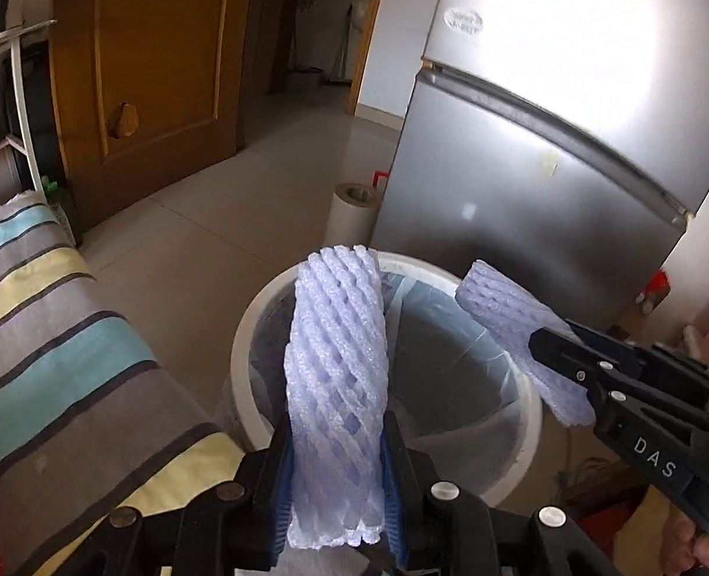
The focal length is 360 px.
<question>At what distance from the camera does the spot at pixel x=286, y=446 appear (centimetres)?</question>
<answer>I'd estimate 9.3 cm.</answer>
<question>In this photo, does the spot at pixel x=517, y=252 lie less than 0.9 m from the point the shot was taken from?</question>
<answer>Yep</answer>
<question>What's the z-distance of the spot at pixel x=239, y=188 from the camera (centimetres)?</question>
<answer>It's 129.7 cm away.</answer>
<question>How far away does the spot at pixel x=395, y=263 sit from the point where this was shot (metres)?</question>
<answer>About 0.340 m from the camera.</answer>
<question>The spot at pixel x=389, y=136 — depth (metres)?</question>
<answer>About 2.127 m from the camera.</answer>
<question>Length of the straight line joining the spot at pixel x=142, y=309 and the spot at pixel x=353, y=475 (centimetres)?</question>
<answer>The distance is about 89.3 cm.</answer>
